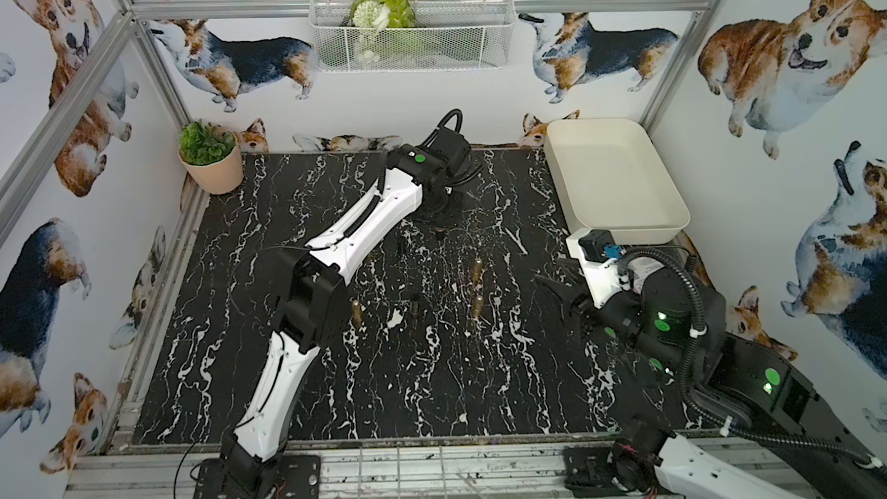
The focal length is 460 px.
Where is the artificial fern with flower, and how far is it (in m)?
(386, 7), 0.833 m
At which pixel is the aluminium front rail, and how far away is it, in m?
(515, 480), 0.757 m
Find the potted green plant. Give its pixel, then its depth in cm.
(211, 152), 105.5 cm
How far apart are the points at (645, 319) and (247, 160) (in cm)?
102.5
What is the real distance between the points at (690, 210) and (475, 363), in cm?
59.1
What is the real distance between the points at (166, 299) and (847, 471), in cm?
108.2
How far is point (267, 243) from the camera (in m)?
1.062
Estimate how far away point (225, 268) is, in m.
1.018
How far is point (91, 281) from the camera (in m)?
0.810
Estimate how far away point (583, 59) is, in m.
1.082
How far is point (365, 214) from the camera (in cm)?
60.6
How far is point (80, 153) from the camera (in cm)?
79.8
